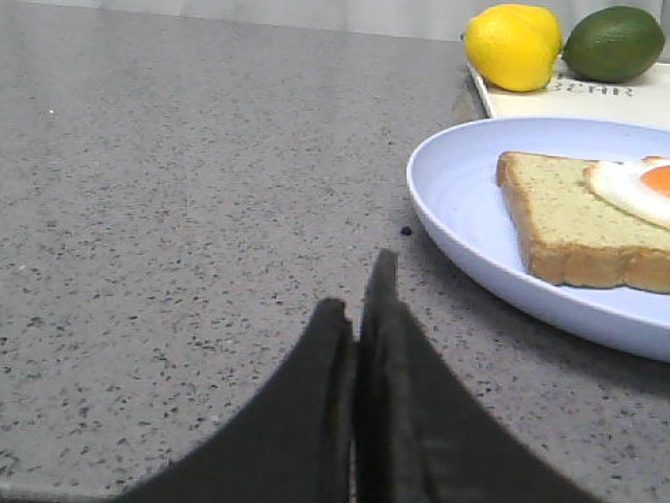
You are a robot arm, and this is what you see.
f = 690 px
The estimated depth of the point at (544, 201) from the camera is 0.321 m.
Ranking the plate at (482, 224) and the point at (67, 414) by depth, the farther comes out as the plate at (482, 224).
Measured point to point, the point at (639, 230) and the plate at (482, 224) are 0.073 m apart.
